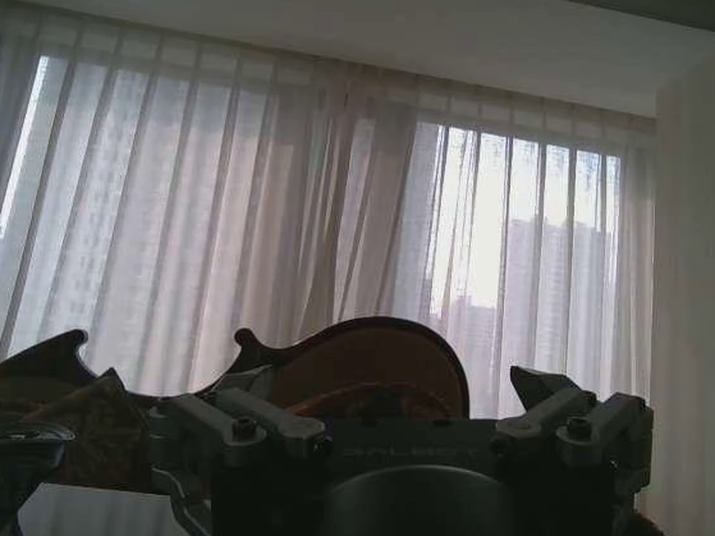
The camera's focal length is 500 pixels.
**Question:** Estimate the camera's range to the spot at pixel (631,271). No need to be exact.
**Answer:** About 101 inches from the camera.

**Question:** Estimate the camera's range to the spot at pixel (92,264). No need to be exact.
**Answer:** About 89 inches from the camera.

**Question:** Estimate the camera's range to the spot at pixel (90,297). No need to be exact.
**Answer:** About 88 inches from the camera.

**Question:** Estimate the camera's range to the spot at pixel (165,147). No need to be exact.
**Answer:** About 93 inches from the camera.

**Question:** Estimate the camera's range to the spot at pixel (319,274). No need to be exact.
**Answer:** About 93 inches from the camera.

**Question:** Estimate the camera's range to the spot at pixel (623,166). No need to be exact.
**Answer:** About 103 inches from the camera.

